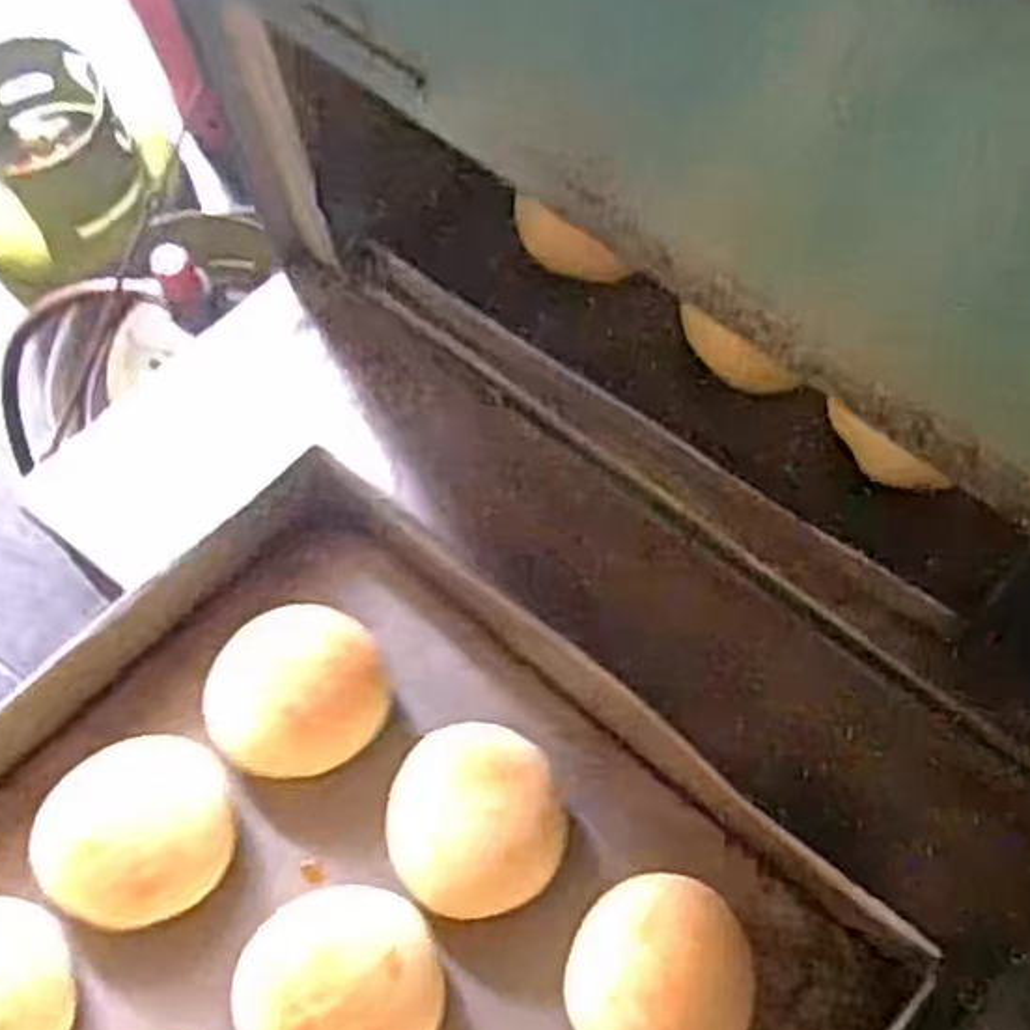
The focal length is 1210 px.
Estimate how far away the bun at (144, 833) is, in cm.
63.2
